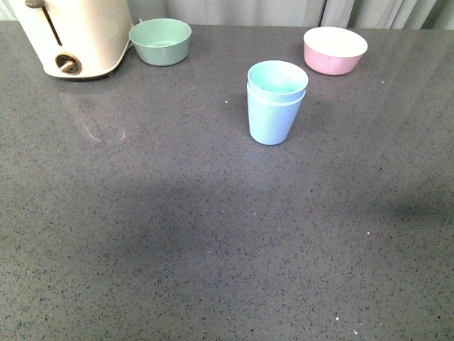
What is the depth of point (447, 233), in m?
0.335
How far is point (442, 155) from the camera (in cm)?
41.5
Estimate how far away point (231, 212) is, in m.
0.345
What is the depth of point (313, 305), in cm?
28.0
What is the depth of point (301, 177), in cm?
38.3
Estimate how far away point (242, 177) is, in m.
0.377
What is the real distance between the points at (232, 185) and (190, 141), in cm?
10.2
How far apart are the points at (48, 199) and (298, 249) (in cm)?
31.4
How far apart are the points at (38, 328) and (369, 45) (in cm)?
75.4
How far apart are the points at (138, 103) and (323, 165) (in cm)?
32.2
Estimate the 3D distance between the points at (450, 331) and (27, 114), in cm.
62.8
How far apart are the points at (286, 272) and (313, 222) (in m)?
0.074
